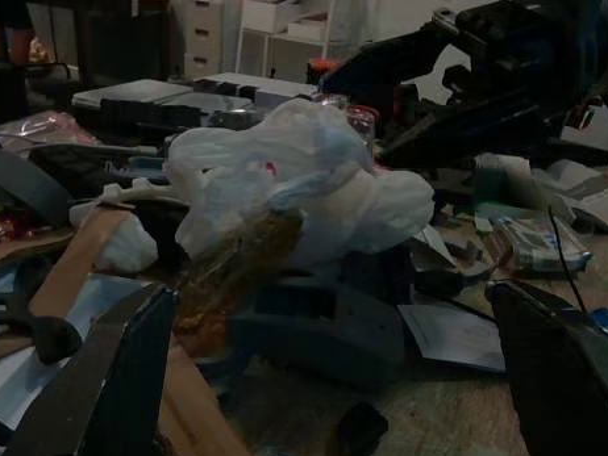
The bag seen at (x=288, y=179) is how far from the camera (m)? The depth is 0.301 metres.
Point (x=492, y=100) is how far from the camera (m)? The depth is 0.267 metres.
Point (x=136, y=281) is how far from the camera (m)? The depth is 0.353 metres.
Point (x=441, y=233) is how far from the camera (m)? The depth is 0.503 metres.
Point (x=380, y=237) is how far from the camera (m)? The depth is 0.343 metres.
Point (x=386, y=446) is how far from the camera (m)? The depth is 0.268 metres.
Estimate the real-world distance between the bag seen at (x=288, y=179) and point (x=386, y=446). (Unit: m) About 0.150 metres apart.
